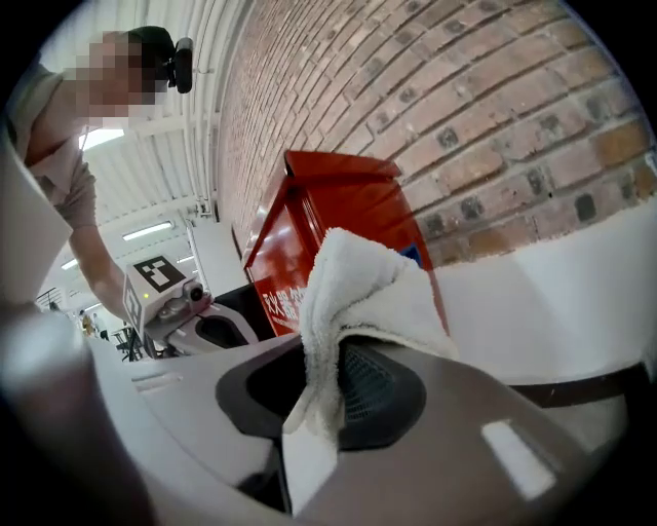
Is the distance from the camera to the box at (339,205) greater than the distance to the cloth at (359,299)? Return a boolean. true
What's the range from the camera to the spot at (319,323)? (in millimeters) roughly 90 millimeters
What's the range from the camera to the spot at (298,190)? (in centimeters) roughly 11.5 centimeters
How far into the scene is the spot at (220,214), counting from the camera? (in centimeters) roughly 300.8 centimeters
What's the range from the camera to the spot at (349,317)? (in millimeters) roughly 90 millimeters
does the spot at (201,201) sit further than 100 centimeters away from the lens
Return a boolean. true
